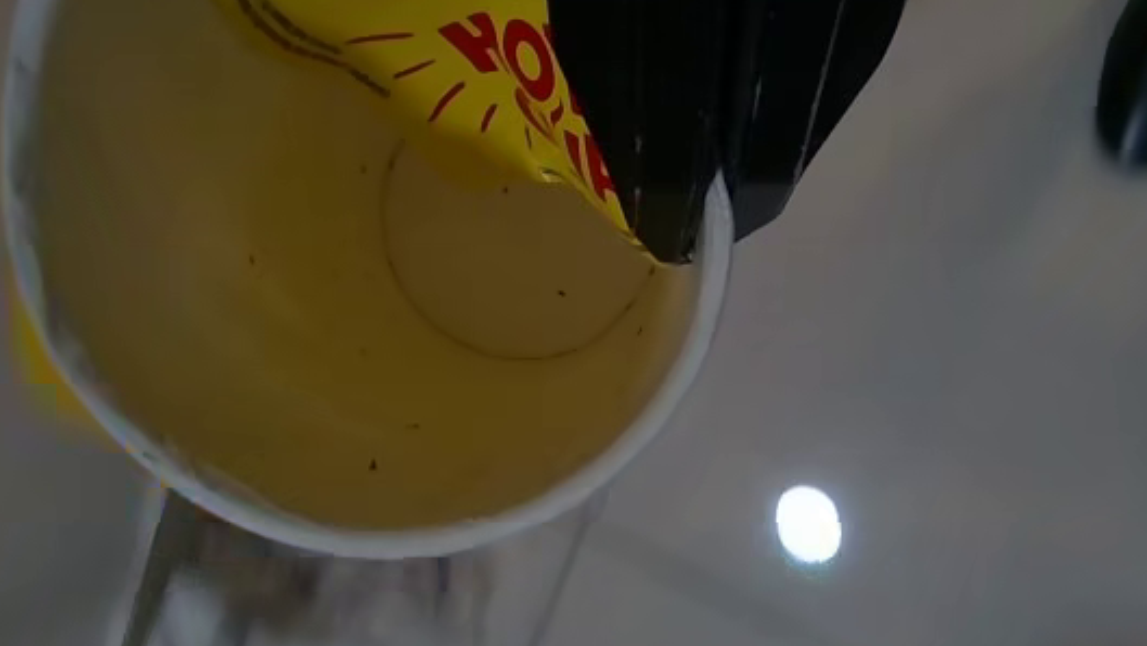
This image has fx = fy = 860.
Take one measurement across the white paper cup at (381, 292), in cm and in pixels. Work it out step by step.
Real size ~ 8.5 cm
Edge pixels: (13, 46), (630, 458)
Apparent size = sqrt((630 - 13)**2 + (458 - 46)**2) = 742 px
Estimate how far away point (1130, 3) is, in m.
0.545
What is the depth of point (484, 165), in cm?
15.8
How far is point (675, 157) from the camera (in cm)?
8.1
